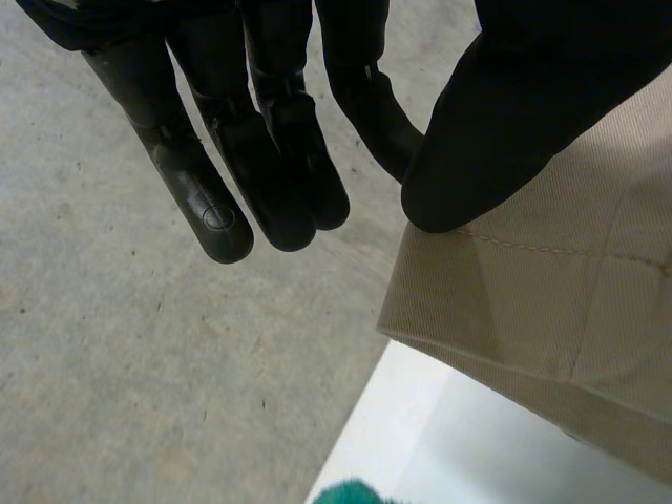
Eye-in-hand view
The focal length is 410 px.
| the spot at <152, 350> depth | 45.9 centimeters |
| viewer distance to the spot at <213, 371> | 47.2 centimeters |
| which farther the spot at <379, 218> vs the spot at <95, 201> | The spot at <379, 218> |
